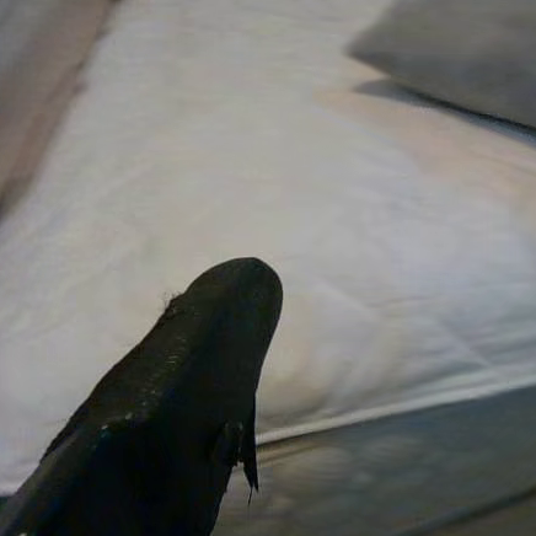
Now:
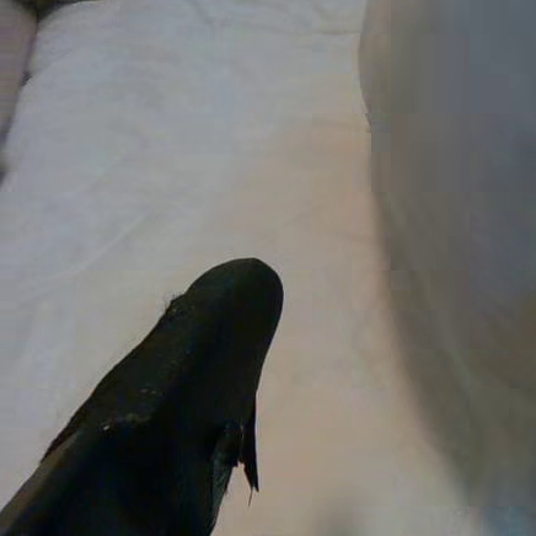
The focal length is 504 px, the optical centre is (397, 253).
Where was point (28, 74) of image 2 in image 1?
[106, 32]
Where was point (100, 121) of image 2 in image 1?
[151, 62]
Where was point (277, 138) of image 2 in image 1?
[267, 79]
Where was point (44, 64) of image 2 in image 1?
[118, 27]
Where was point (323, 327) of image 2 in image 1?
[262, 169]
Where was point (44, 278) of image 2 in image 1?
[102, 139]
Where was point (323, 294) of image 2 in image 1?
[268, 155]
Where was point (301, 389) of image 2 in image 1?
[240, 193]
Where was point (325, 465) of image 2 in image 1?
[242, 221]
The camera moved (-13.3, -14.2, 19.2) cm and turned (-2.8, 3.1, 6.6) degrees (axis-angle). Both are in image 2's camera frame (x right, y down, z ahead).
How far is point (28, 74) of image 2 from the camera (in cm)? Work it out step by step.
Same point in image 1: (106, 32)
Lens distortion: too large to triangulate
Depth by eye ≈ 67.8 cm
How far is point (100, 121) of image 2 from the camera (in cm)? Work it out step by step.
Same point in image 1: (151, 62)
Lens distortion: small
Without the rotation = (151, 62) rotated by (2.8, -3.1, -6.6) degrees = (88, 60)
Disparity in y = 60 - 121 = -61 px
Pixels from centre = 60 - 253 = -193 px
Depth = (focal length × move down - pixels from centre × move ahead) / disparity = (504 × (-14.2) - (-193) × 19.2) / (-61) = (-7156.8 - (-3705.6)) / (-61) = -3451.2 / (-61) = 56.6 cm
